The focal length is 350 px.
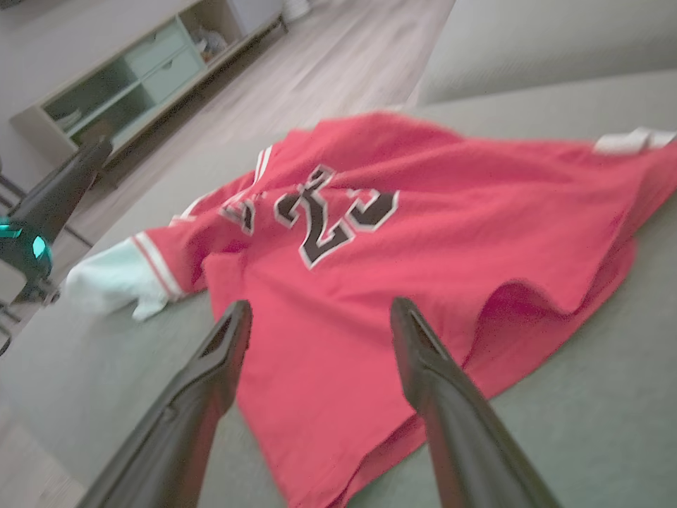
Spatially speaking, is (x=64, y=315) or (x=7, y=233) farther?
(x=64, y=315)

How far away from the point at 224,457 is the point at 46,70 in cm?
239.8

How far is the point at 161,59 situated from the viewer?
77.26 inches

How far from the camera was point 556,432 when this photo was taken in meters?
0.155

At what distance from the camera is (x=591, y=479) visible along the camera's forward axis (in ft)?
0.460

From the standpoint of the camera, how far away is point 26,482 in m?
0.794

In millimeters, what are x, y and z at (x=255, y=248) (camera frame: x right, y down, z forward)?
(-76, -5, 314)

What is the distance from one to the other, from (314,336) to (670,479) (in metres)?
0.184

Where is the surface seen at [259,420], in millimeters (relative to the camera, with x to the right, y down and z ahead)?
(-49, 105, 208)

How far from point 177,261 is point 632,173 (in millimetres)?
337

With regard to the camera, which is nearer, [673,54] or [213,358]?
[213,358]

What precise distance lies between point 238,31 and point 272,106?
1099 millimetres

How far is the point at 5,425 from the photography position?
3.213 feet

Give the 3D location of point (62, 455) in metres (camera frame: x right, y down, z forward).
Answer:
(-0.225, 0.164, 0.250)

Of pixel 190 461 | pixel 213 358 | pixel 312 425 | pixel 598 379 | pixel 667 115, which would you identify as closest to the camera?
pixel 190 461

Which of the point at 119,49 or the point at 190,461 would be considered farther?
the point at 119,49

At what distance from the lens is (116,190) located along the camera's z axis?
1820 mm

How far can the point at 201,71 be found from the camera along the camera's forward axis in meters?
2.186

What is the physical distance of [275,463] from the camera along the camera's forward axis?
0.618ft

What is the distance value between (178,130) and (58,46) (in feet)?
2.333

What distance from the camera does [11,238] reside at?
232 mm

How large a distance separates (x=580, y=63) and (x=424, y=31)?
1.474m

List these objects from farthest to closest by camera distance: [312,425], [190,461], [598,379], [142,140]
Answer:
[142,140]
[312,425]
[598,379]
[190,461]
